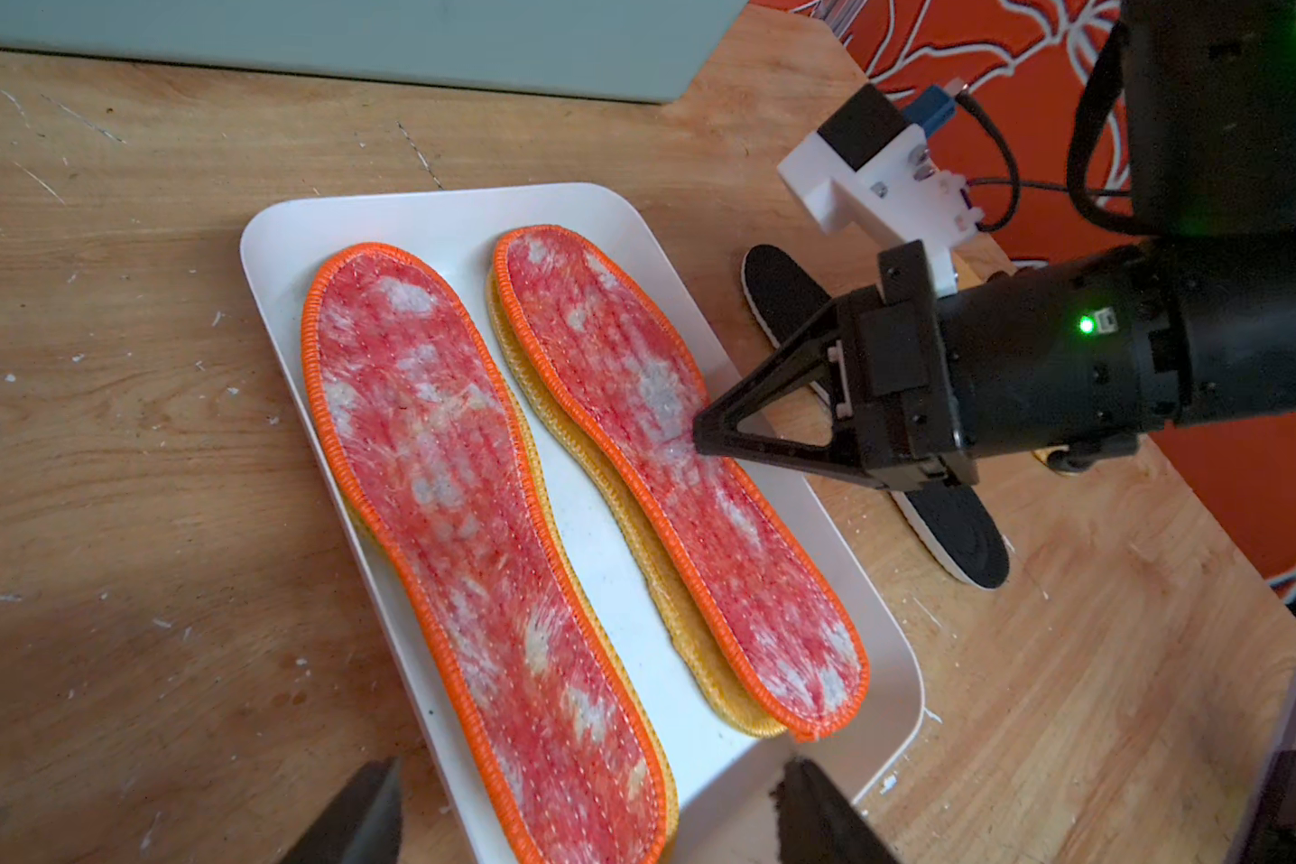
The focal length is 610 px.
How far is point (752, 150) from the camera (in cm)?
47.5
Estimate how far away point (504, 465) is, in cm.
23.1
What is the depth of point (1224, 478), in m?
0.548
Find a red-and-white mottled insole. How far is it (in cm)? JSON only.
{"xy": [611, 357], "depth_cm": 27.5}
